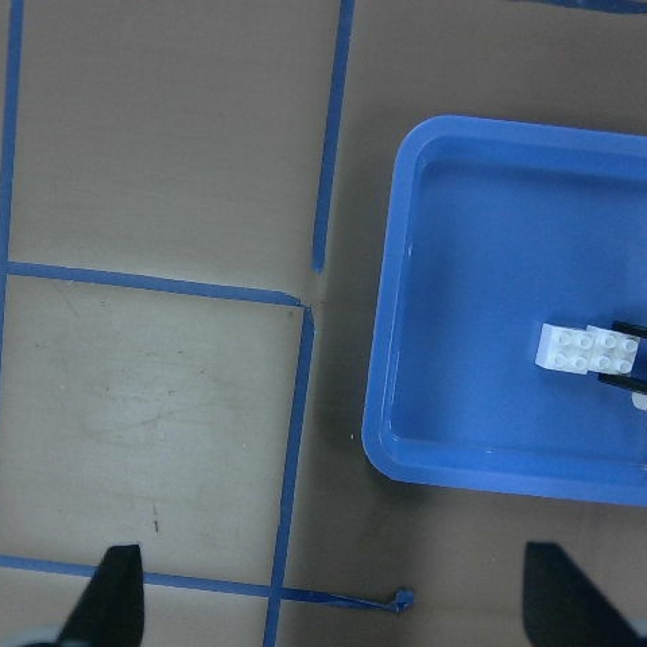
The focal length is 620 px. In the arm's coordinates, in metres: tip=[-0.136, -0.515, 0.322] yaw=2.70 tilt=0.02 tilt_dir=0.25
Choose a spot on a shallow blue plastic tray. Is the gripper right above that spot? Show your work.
Shallow blue plastic tray: pixel (525, 225)
Going straight down, the gripper lands at: (310, 350)
Error right in the image ≈ 0.163 m
Error up in the image ≈ 0.095 m
Image right, in the arm's axes = (cos(yaw), sin(yaw)) = (cos(2.70), sin(2.70)) = (-0.904, 0.427)
Image up, in the arm's axes = (-sin(yaw), cos(yaw)) = (-0.427, -0.904)
Move = error right × image right + error up × image up = 0.163 × (-0.904, 0.427) + 0.095 × (-0.427, -0.904) = (-0.188, -0.016) m
New position = tip + move = (-0.136, -0.515) + (-0.188, -0.016) = (-0.324, -0.531) m
Distance to move = √((-0.188)² + (-0.016)²) = 0.189 m
Lined up (within 0.02 m)? 0.189 ≥ 0.02, so no
